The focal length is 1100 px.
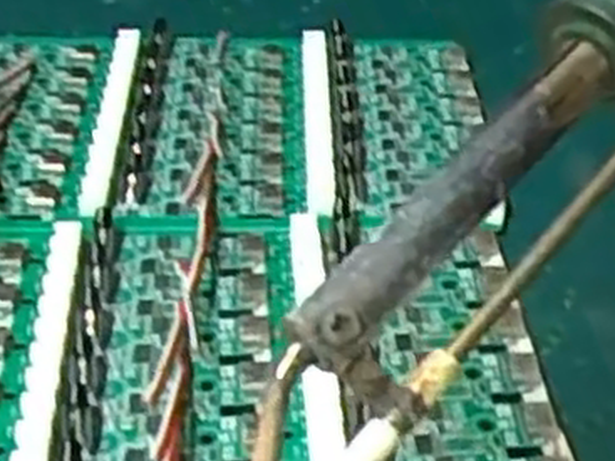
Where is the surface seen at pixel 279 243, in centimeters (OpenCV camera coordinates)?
(-0.8, 0.4, 30.0)

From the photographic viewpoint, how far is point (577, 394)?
0.867 ft

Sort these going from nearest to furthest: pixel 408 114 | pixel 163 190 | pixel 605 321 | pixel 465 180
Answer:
pixel 465 180 → pixel 605 321 → pixel 163 190 → pixel 408 114

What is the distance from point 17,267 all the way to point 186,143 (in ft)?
0.233

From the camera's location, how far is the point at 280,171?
1.065 feet

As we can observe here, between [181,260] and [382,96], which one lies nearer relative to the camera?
[181,260]

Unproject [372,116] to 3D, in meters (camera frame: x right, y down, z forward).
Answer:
(0.021, -0.036, 0.348)

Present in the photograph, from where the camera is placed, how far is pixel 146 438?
0.811ft

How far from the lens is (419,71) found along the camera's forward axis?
1.223ft

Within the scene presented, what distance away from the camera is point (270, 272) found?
291 mm

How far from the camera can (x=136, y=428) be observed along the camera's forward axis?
25.0cm

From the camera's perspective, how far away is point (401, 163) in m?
0.329

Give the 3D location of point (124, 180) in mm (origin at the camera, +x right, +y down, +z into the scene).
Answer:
(-52, -14, 316)

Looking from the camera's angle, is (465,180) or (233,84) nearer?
(465,180)

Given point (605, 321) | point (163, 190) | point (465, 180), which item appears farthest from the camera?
point (163, 190)

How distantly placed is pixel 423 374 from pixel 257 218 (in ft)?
0.401

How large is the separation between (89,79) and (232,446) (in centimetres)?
16.2

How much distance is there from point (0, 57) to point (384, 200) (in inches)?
5.81

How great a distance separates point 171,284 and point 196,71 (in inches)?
4.16

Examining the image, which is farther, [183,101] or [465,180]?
[183,101]

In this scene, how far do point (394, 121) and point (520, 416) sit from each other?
0.123 meters

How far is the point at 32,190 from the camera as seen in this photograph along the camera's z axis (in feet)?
1.036

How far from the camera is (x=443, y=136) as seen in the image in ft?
1.123
